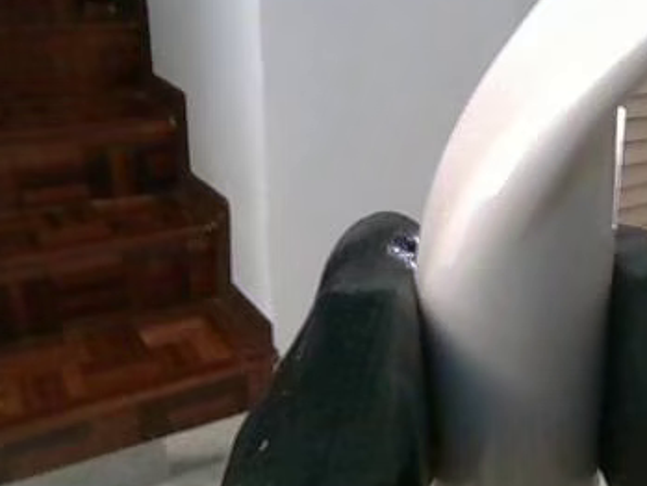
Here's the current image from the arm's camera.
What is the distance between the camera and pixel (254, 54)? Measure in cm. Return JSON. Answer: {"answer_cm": 108.7}
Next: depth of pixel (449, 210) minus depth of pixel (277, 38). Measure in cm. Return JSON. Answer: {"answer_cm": -100.5}
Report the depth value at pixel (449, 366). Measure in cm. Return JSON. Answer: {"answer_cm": 7.4}
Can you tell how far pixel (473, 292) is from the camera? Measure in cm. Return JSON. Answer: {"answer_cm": 6.9}
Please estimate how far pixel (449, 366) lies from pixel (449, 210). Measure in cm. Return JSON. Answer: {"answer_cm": 1.6}
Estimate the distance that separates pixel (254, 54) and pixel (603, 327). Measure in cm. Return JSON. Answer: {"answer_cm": 106.0}
